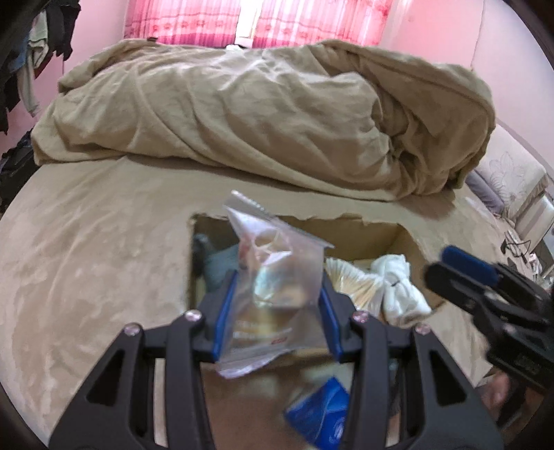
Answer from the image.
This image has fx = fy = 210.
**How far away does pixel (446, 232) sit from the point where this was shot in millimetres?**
400

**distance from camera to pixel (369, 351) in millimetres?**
57

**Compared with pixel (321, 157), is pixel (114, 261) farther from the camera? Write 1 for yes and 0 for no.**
0

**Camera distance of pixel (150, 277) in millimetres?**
195

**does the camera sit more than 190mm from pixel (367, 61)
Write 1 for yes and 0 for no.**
1

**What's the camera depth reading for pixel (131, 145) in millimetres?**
307

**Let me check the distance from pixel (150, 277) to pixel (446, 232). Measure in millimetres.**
595

